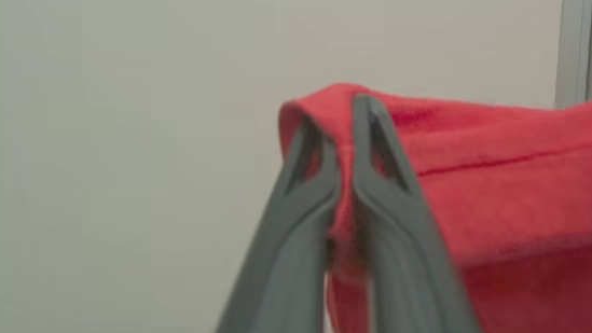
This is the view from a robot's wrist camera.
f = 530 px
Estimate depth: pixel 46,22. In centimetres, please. approximately 36.4 centimetres
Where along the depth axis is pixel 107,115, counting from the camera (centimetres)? approximately 38.0 centimetres
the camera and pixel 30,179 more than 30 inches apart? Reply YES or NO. NO
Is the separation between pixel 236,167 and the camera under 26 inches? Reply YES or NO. YES
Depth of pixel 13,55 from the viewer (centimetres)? approximately 36.7 centimetres
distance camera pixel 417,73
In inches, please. approximately 15.5 inches
